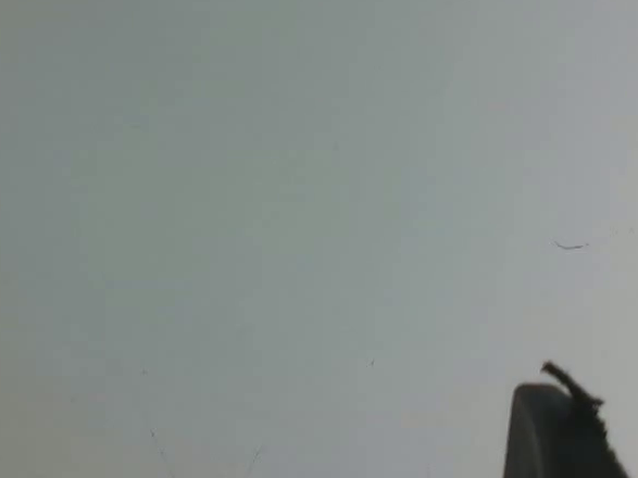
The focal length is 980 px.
3D dist the spot at pixel column 146, row 301 to the spot at pixel column 537, row 13: 24.5 centimetres
estimated depth of the spot at pixel column 110, row 392: 51.8 centimetres
camera-to-spot at pixel column 597, row 4 distance: 49.0 centimetres
lens-to-spot at pixel column 537, row 13 distance: 48.9 centimetres
the spot at pixel column 146, row 301 depth estimate: 50.8 centimetres
the spot at pixel column 85, row 241 distance from the spot at pixel column 110, row 392: 8.3 centimetres
